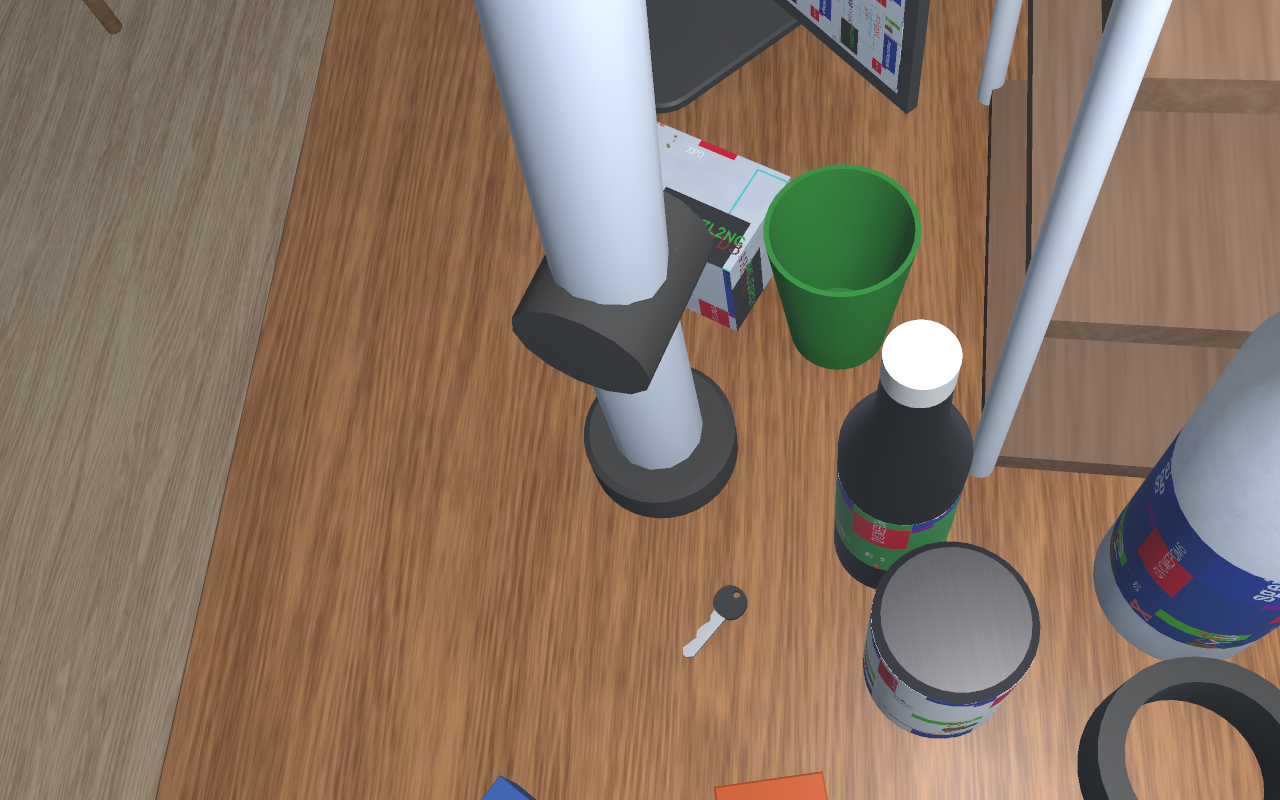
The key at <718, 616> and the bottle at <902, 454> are 193 millimeters apart.
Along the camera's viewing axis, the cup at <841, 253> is 691 millimeters out.
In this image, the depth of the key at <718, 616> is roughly 647 millimeters.
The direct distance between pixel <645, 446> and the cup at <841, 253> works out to 175 millimeters.
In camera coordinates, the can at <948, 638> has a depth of 520 millimeters.
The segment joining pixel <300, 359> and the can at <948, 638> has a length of 447 millimeters.
